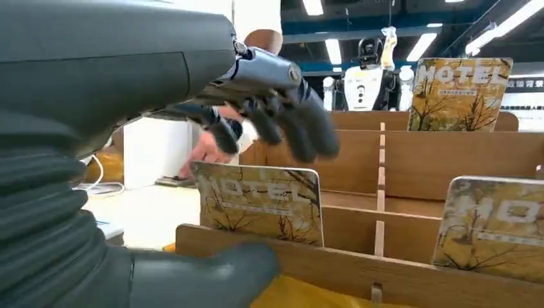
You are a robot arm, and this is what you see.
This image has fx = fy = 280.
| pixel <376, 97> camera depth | 2.20 meters |
